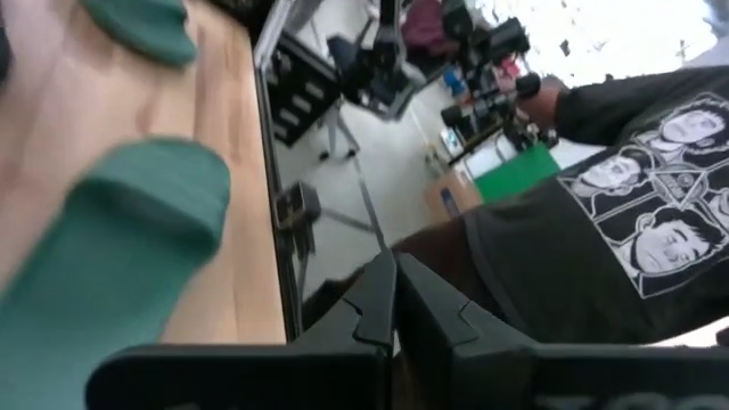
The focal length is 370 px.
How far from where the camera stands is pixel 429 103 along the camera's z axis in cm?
441.0

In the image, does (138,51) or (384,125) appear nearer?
(138,51)

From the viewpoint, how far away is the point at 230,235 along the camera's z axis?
36.8 centimetres

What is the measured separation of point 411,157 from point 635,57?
2180mm

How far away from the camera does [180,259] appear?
280 mm

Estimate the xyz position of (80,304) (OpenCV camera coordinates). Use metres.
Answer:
(-0.172, 0.058, 0.219)

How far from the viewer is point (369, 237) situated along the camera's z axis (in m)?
2.21

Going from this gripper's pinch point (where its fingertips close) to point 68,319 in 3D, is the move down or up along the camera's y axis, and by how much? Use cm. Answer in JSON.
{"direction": "down", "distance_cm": 4.5}

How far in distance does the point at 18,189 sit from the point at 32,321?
0.11 meters

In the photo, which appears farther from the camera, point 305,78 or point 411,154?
point 411,154

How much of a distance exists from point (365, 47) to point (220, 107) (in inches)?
16.30

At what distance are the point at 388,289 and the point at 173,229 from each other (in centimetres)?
25.3

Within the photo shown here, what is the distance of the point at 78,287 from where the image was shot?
22.3cm

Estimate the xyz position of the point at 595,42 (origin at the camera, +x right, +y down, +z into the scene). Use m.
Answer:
(2.145, -1.558, 3.433)

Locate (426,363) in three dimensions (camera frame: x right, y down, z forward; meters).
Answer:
(0.012, 0.031, 0.072)

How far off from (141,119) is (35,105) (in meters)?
0.08

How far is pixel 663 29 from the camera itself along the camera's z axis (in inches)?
123.31

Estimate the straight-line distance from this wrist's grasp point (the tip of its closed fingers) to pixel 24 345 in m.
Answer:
0.21

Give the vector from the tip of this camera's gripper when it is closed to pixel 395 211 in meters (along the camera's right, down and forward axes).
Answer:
(0.197, 0.002, 2.554)

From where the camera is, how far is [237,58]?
578 millimetres

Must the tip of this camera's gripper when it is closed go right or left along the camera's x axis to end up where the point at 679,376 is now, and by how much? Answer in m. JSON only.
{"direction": "right", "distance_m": 0.020}

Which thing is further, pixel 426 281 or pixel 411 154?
pixel 411 154

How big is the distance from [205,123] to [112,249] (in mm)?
228

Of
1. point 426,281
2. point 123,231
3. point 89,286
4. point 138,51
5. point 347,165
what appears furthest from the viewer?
point 347,165

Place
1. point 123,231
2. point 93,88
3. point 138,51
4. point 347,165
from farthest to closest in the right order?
point 347,165 > point 138,51 > point 93,88 > point 123,231

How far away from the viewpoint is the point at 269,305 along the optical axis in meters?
0.36

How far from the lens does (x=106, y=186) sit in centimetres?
24.6
